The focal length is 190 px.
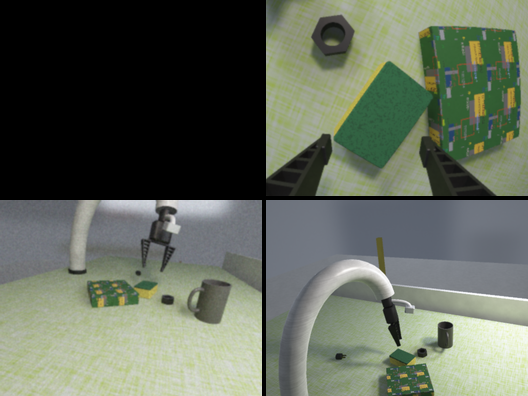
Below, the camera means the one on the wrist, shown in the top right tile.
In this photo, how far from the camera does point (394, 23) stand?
211mm

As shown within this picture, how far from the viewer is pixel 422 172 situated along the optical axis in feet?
0.801

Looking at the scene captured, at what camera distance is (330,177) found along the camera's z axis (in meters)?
0.208

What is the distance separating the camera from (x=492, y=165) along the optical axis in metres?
0.285

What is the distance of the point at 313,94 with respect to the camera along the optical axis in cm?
19.4

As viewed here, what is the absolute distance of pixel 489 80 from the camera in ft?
0.713

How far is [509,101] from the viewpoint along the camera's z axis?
0.763 ft

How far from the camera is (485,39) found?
210 millimetres

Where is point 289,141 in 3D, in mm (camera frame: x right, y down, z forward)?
(-122, 50, 190)

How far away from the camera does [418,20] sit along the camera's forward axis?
0.720 ft
